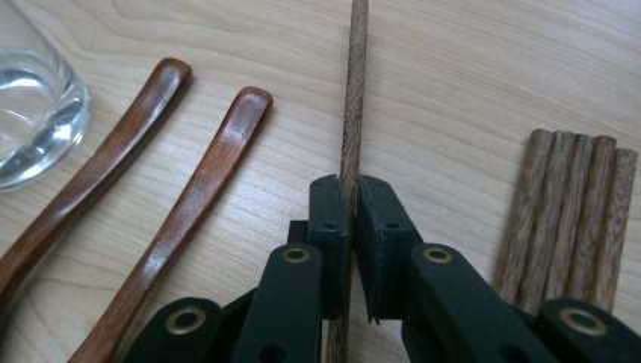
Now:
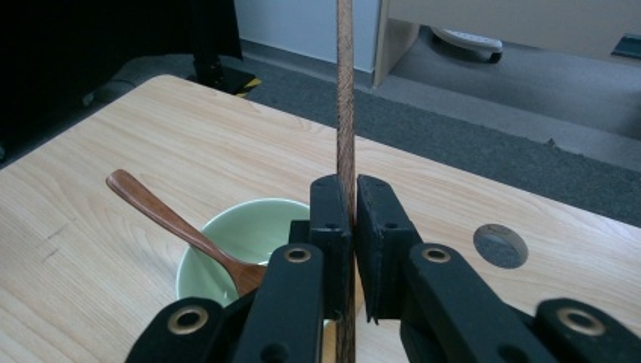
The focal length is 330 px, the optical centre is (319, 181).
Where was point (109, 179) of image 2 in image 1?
out of view
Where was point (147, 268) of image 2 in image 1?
out of view
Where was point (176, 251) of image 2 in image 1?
out of view
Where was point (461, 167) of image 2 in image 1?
out of view
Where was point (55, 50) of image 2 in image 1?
out of view
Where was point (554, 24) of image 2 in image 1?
out of view
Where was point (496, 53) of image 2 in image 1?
out of view
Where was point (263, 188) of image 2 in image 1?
out of view
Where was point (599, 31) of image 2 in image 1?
out of view
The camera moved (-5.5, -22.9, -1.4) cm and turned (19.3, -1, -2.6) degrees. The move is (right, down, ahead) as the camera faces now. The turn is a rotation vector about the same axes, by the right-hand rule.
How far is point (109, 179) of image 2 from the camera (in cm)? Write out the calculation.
Same point in image 1: out of view, so can't triangulate
Depth ≈ 23.1 cm
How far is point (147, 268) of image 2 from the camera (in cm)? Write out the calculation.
Same point in image 1: out of view, so can't triangulate
Depth ≈ 30.8 cm
